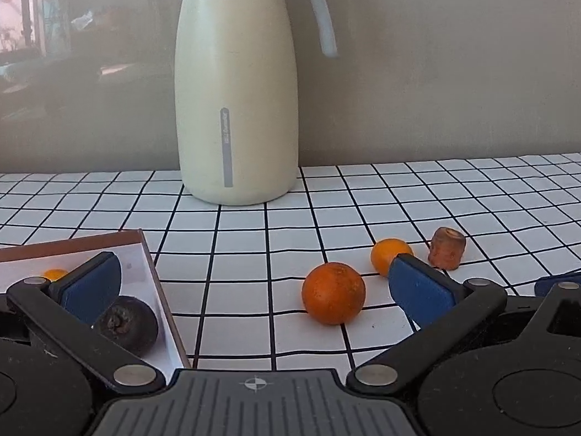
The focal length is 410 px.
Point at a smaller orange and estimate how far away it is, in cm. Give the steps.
Location: (383, 245)
Opposite edges: (373, 266), (403, 240)
Size in pixels = sqrt((403 - 373)**2 + (266 - 240)**2) = 40 px
True size ~ 3.0 cm
Distance from the camera = focal length * true size / size in pixels = 410 * 3.0 / 40 = 30.8 cm
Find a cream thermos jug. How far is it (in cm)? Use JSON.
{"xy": [236, 101], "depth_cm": 39.1}
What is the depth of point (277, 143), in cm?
42.0
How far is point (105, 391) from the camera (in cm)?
5.9
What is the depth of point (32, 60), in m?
0.518
